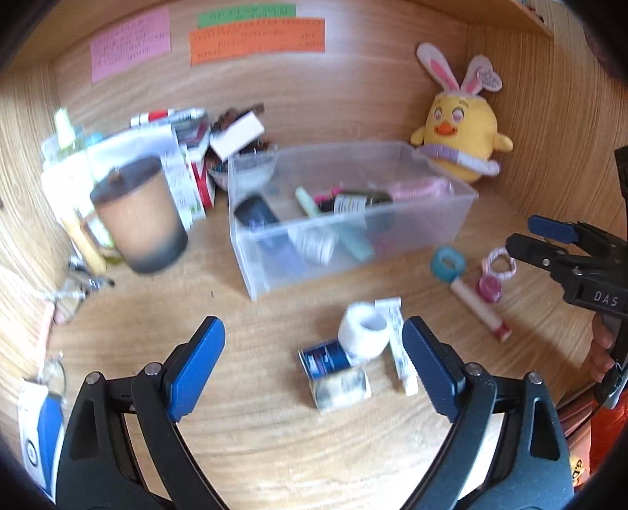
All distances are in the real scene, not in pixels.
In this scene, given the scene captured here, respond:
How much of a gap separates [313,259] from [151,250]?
17.1 centimetres

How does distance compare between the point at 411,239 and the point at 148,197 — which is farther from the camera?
the point at 411,239

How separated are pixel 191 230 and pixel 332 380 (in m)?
0.256

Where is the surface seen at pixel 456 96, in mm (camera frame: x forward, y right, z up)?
(296, 248, 273)

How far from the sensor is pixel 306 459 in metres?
0.117

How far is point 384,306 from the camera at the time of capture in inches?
7.79

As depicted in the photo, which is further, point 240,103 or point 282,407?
point 240,103

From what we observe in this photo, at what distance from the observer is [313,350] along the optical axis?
17.3cm

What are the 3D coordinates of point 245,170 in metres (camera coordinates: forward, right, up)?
(0.290, -0.088, 0.107)

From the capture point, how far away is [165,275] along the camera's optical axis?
0.236 m

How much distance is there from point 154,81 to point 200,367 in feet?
1.307

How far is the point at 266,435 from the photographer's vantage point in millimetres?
130

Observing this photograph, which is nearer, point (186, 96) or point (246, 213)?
point (246, 213)

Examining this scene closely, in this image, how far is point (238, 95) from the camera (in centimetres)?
30.5

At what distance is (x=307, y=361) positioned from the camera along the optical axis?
0.167 meters

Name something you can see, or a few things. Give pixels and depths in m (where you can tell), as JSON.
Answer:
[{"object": "white tube", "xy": [398, 345]}, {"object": "brown cup", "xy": [139, 214], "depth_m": 0.185}, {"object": "yellow chick plush", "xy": [461, 129], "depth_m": 0.302}, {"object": "clear plastic bin", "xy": [428, 229]}, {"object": "lip-balm stick", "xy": [479, 310], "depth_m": 0.186}, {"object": "teal tape ring", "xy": [447, 263]}]

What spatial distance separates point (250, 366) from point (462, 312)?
20.1 cm

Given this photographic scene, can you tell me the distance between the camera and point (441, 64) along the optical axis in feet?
0.962
